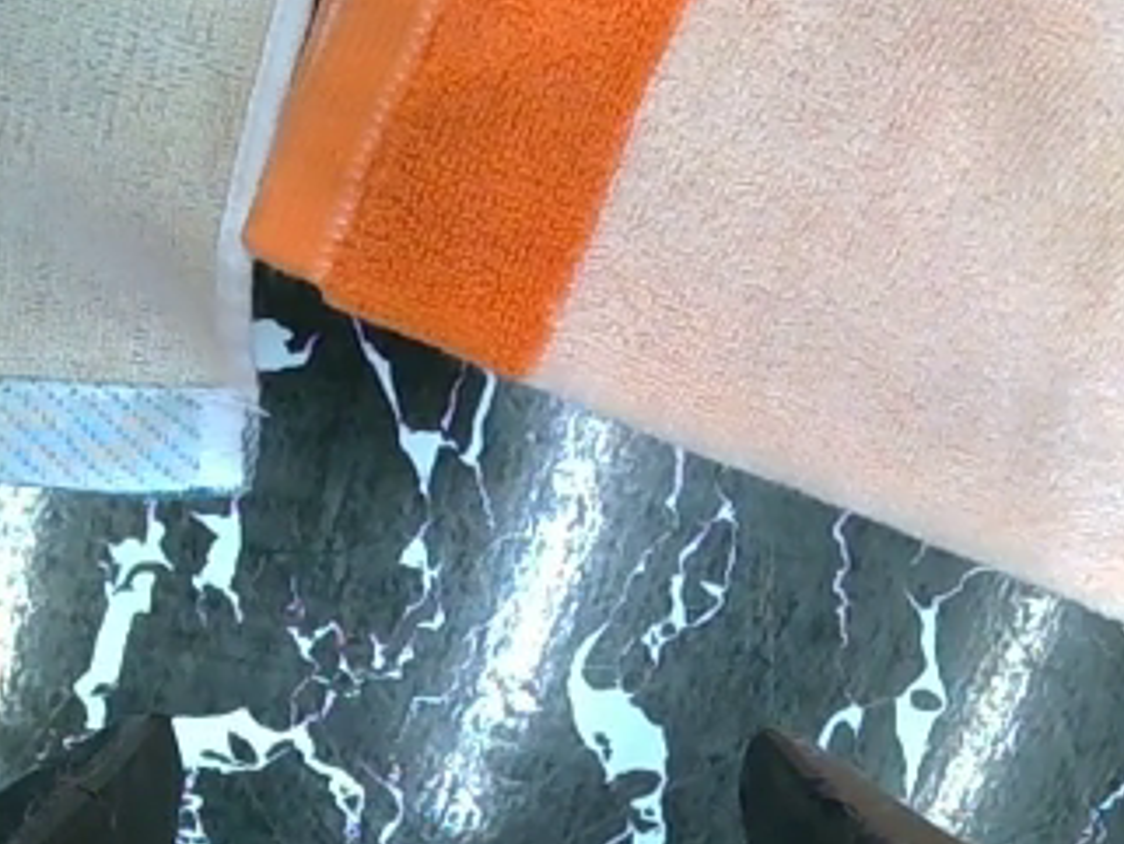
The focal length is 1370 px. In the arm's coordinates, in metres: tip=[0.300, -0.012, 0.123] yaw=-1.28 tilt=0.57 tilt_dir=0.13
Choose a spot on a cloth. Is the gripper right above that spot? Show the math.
Cloth: pixel (1027, 141)
Where the gripper would land: (406, 504)
Gap right in the picture: about 0.105 m
Gap up in the picture: about 0.067 m
Picture right, in the arm's axes = (cos(yaw), sin(yaw)) = (cos(-1.28), sin(-1.28)) = (0.287, -0.958)
Picture up, in the arm's axes = (-sin(yaw), cos(yaw)) = (0.958, 0.287)
Move = gap right * picture right + gap up * picture up = 0.105 * (0.287, -0.958) + 0.067 * (0.958, 0.287) = (0.094, -0.081) m
Goal = tip + move = (0.300, -0.012) + (0.094, -0.081) = (0.394, -0.093) m
Distance to move = sqrt(0.094^2 + (-0.081)^2) = 0.124 m
Lined up (within 0.02 m)? 0.124 >= 0.02, so no
